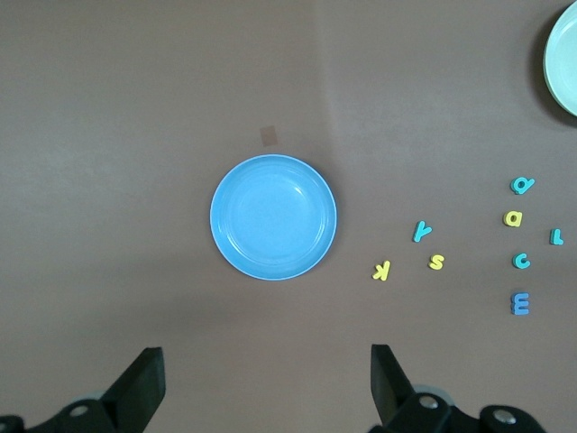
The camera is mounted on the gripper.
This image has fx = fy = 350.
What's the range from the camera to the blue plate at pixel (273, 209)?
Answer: 56.4 cm
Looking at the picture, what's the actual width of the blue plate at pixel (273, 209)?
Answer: 19.8 cm
